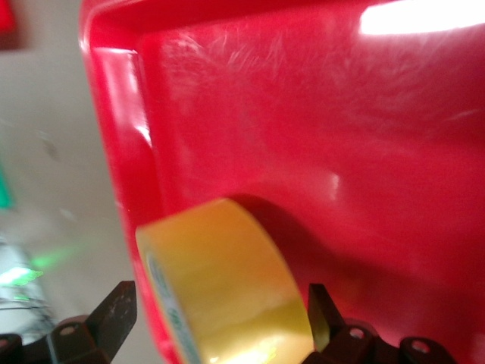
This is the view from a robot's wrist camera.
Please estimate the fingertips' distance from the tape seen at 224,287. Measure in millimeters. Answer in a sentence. The tape seen at 224,287 is located 45 mm from the end effector's fingertips.
